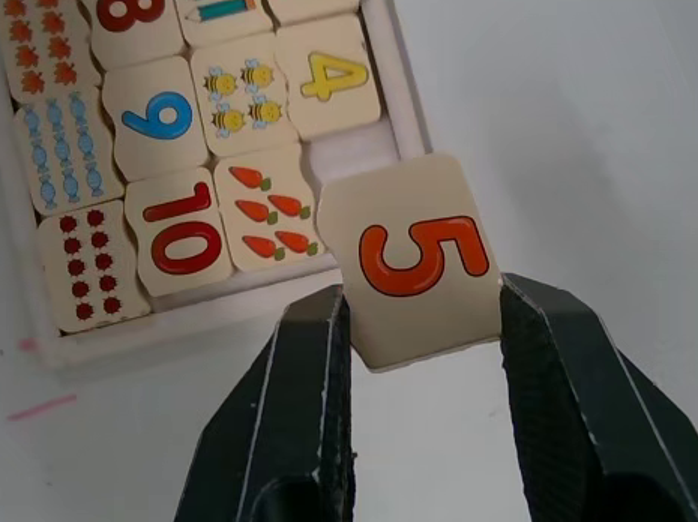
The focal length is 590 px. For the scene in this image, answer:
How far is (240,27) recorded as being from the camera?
0.597 ft

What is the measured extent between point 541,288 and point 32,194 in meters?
0.16

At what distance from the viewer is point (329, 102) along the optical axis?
180 millimetres

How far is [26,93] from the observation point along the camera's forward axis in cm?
18.3

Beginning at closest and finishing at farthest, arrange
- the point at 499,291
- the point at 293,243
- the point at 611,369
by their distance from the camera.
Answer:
the point at 611,369 → the point at 499,291 → the point at 293,243

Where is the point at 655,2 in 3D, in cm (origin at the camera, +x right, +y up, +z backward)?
(9.8, 8.3, -18.2)

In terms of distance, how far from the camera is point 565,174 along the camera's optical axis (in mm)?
181

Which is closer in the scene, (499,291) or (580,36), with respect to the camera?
(499,291)

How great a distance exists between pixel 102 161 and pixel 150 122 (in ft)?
0.06

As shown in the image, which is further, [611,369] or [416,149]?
[416,149]

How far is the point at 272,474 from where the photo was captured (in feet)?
0.20

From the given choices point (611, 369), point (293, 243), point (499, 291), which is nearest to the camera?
point (611, 369)

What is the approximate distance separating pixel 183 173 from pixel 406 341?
10.9 centimetres

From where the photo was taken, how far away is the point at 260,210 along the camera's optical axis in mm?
180

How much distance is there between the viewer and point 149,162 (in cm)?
18.1

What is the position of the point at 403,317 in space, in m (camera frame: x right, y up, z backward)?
(0.009, -0.010, -0.099)

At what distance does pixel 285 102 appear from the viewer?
0.594ft

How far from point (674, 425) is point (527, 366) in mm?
25

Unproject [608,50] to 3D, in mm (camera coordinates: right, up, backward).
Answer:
(82, 67, -182)

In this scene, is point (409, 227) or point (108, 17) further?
point (108, 17)

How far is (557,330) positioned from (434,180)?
0.04 m

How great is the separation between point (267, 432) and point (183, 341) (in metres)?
0.12

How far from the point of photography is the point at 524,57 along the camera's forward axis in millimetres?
182
